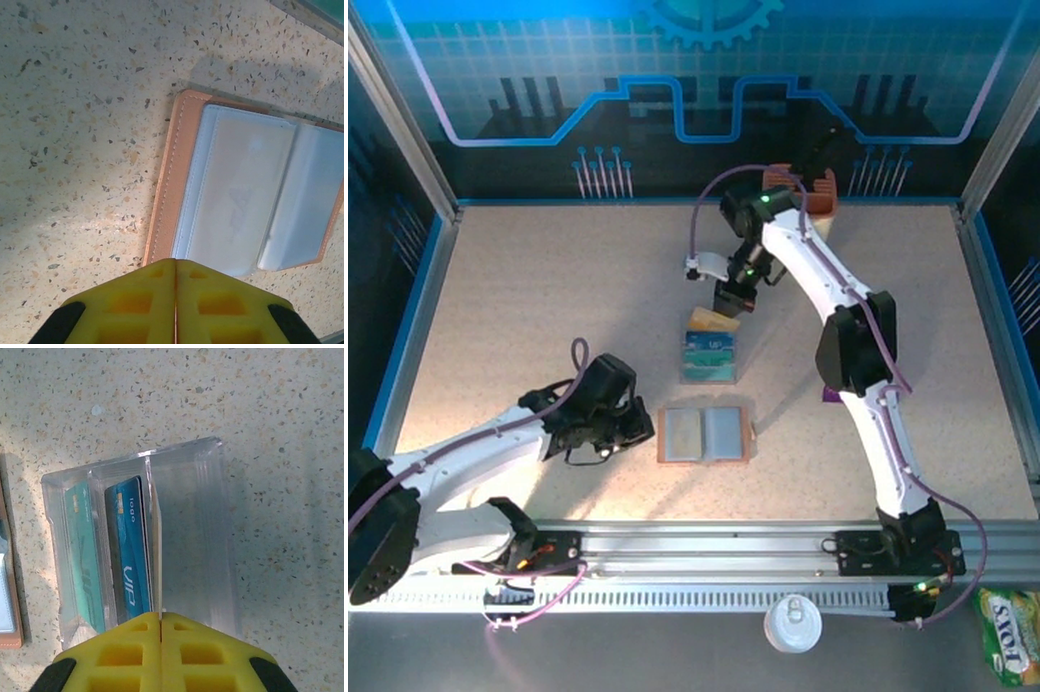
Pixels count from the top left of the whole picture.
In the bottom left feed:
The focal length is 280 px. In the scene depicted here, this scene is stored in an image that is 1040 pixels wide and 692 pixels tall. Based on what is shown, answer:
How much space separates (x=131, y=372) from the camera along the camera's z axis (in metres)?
0.186

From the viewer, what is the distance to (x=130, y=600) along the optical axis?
14.7cm

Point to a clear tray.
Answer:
(196, 542)

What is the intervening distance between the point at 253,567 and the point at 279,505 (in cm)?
4.1

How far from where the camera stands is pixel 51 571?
8.09 inches

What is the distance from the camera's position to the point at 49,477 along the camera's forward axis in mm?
199

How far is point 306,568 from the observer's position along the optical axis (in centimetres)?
16.9

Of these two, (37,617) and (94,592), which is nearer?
(94,592)

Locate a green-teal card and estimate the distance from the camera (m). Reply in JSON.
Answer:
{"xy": [87, 556], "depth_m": 0.159}

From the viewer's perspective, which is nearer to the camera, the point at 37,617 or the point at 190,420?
the point at 190,420

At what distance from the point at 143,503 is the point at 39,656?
6.52 inches

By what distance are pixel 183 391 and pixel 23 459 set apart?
0.418 ft

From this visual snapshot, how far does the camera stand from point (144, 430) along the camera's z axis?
0.609 feet

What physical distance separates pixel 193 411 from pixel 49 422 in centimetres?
10.5

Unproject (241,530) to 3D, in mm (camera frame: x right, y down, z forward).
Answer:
(42, 6, 176)

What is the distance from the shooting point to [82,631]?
20.1cm

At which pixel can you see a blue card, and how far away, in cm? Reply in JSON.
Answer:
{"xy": [129, 556], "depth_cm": 14.6}

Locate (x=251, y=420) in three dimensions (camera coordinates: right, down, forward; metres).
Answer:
(0.048, -0.060, 0.172)

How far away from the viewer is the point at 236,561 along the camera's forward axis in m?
0.177

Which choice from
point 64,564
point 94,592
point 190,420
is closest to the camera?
point 94,592
